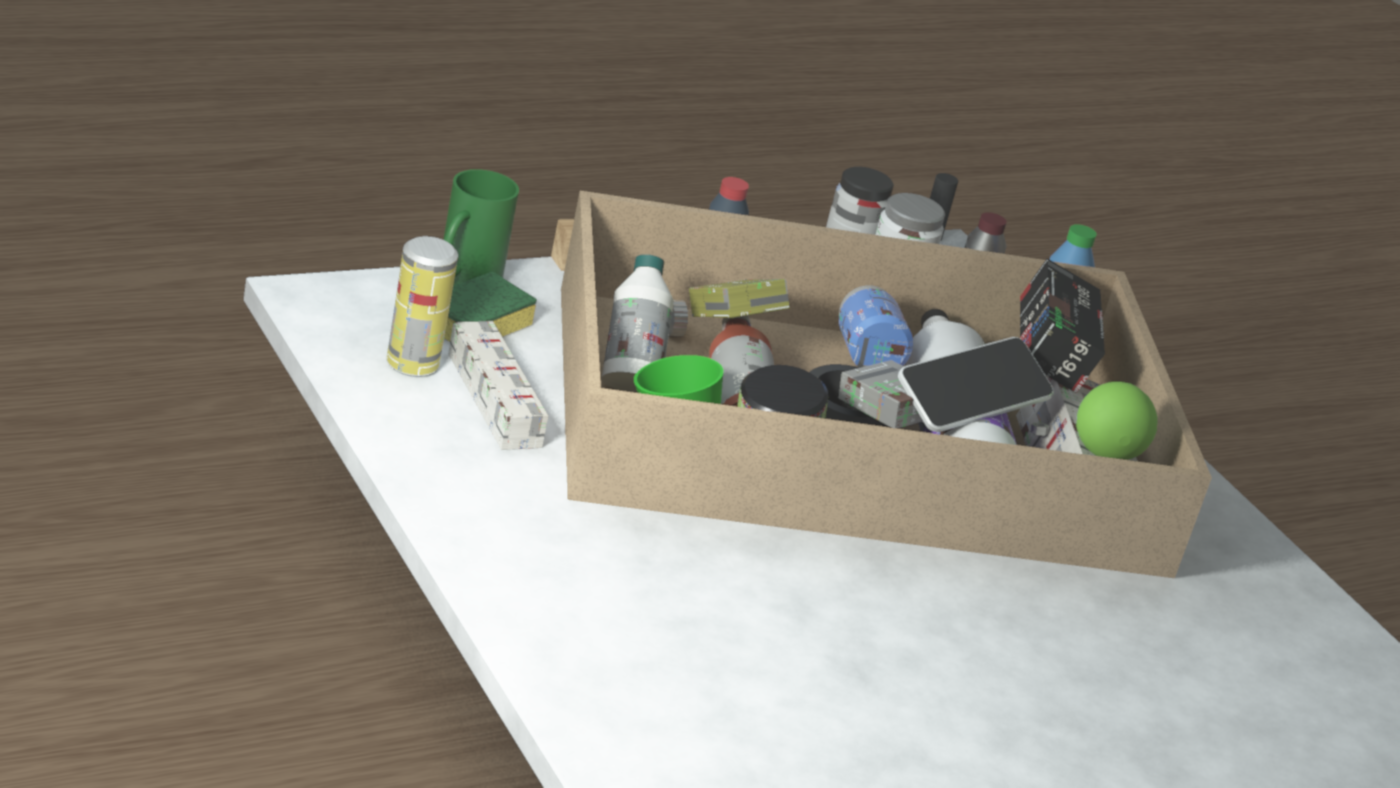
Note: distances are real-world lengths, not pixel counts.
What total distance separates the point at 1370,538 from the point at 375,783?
5.718ft

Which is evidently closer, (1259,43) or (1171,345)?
(1171,345)

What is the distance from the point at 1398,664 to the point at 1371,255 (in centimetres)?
258.4

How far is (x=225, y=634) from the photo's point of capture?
10.274 feet

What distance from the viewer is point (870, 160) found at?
15.484ft

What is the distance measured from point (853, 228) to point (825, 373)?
298 millimetres

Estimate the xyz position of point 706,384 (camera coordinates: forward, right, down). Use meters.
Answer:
(2.417, 0.006, -0.009)

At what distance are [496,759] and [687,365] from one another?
2.658 ft

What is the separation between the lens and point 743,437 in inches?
90.22

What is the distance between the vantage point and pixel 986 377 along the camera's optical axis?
2440mm

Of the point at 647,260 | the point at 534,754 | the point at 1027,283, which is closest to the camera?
the point at 534,754

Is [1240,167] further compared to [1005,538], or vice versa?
[1240,167]

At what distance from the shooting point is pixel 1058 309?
8.272ft

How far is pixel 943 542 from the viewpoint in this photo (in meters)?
2.370

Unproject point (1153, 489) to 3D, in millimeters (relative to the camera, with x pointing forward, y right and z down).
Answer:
(2353, 431, 91)

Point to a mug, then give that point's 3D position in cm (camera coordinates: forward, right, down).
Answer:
[480,222], at (255.7, -22.7, -17.7)

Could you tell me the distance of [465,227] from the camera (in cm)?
256.3

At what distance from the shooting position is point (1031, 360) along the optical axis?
8.109 feet
